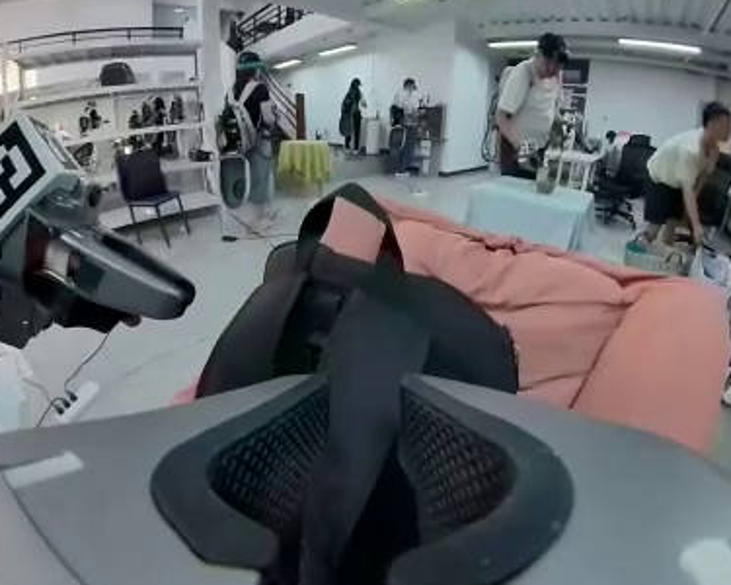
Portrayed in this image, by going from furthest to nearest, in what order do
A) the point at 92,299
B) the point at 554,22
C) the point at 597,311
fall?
the point at 554,22, the point at 597,311, the point at 92,299

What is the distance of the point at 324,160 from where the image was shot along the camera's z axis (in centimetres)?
348.6

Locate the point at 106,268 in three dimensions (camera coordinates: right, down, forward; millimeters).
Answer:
(-182, -9, 167)

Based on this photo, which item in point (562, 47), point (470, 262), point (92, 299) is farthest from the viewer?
point (562, 47)

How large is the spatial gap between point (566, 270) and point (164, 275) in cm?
44.9

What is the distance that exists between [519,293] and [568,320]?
0.072 m

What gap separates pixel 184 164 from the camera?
2648 mm

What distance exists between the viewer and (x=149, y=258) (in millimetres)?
217

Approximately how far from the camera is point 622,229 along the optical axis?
285.9cm

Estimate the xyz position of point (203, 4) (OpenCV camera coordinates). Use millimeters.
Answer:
(-1879, -3135, 2060)

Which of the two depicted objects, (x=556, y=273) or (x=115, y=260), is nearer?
(x=115, y=260)

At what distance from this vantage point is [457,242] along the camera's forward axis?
0.430 m

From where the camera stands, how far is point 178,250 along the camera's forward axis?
239.0cm

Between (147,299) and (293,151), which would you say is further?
(293,151)

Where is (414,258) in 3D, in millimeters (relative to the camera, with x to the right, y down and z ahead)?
(75, -51, 446)

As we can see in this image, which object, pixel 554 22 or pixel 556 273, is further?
pixel 554 22

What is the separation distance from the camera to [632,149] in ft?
8.593

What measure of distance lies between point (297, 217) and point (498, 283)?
9.799 feet

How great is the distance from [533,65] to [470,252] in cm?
179.9

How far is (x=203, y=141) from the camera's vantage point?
2926 mm

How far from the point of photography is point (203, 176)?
128.33 inches

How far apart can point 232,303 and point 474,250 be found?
1787 millimetres

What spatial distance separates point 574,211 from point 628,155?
10.044 ft
